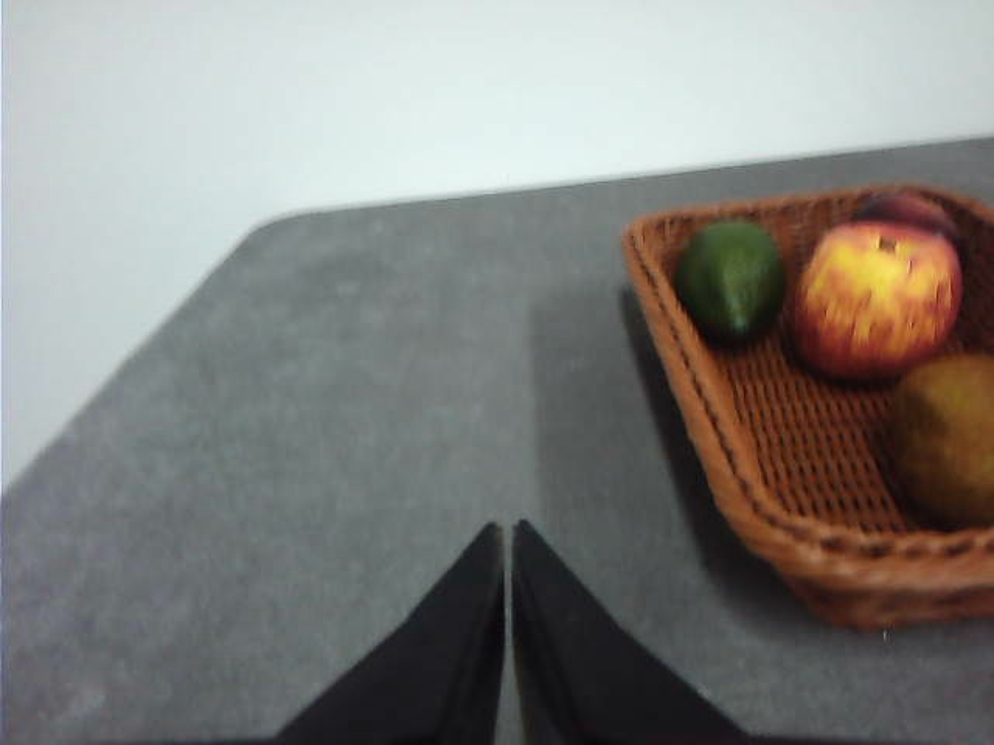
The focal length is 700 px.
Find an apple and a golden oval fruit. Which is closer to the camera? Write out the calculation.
Apple: pixel (878, 300), depth ≈ 30.4 cm
Golden oval fruit: pixel (946, 440), depth ≈ 24.2 cm
Compare the depths: 24.2 < 30.4
Closer to the camera: golden oval fruit
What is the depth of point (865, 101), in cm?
67.4
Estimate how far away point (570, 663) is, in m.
0.078
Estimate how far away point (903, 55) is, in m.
0.650
